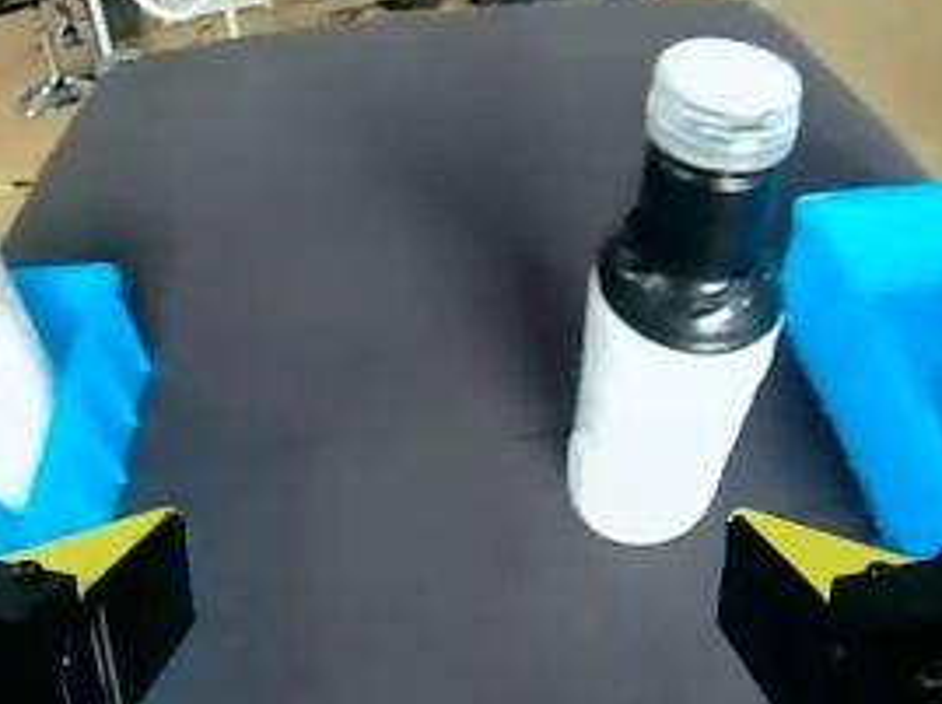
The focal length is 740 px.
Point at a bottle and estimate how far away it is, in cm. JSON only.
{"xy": [681, 323], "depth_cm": 20.7}
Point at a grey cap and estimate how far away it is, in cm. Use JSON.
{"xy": [726, 96], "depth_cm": 17.5}
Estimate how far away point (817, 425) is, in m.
0.328
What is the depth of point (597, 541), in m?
0.292
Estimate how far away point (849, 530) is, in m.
0.285
